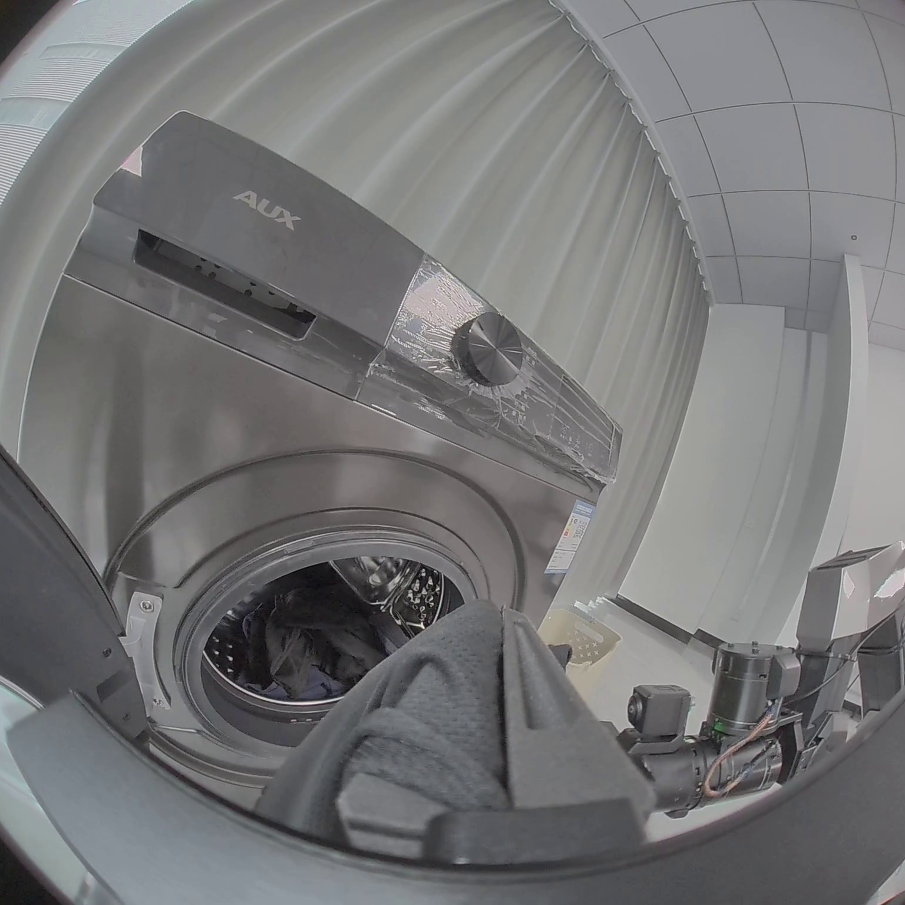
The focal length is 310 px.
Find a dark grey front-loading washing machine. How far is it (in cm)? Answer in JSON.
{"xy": [295, 444], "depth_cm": 17.5}
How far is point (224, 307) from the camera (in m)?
0.127
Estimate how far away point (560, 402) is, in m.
0.319
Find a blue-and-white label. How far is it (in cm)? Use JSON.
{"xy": [581, 514], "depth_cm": 41.2}
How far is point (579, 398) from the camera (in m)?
0.346
